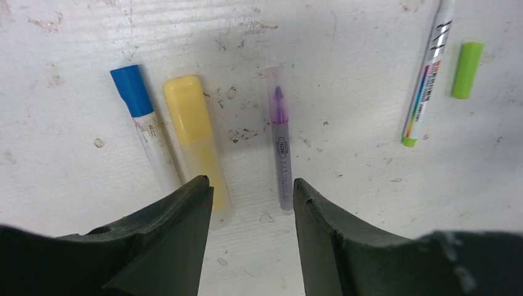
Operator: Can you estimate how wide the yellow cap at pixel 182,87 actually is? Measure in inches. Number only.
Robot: 1
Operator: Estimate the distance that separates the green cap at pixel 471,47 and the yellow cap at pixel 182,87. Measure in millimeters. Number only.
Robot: 211
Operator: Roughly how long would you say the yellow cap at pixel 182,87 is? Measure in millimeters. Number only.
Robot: 43
